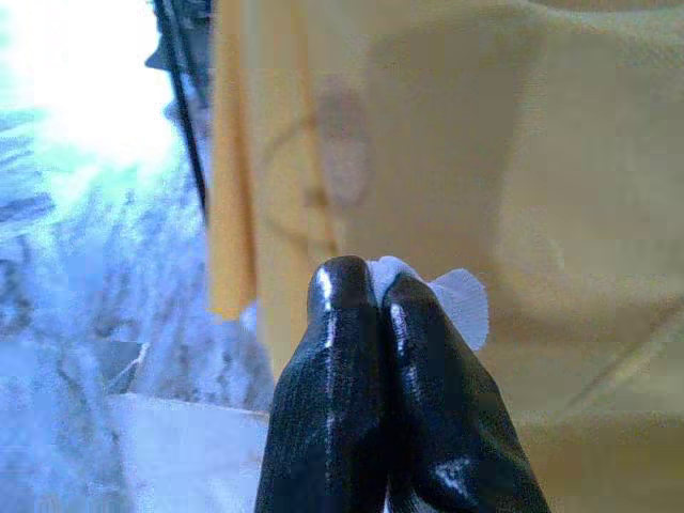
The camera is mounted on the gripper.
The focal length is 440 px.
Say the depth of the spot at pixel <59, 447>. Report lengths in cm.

approx. 69.6 centimeters

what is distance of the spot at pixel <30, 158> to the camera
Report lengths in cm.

approx. 108.3 centimeters

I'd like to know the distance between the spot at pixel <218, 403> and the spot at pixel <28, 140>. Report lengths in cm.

approx. 90.7 centimeters

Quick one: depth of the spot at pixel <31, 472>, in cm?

approx. 67.0 centimeters

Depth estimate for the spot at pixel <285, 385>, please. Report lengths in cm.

approx. 6.5 centimeters

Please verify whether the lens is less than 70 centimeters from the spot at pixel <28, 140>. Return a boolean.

false

